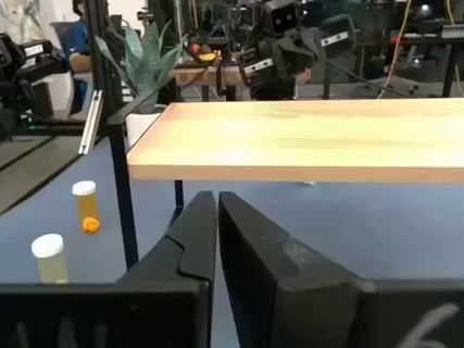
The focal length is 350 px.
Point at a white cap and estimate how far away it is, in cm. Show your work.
Pixel: (47, 245)
Endpoints: (32, 246), (63, 246)
Size in the image = 63 - 32 = 31 px
Real size ≈ 2.9 cm
Depth = focal length * real size / size in the image = 350 * 2.9 / 31 = 32.7 cm
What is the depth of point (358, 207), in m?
0.435
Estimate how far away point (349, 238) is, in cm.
37.8
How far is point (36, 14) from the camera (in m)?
3.457
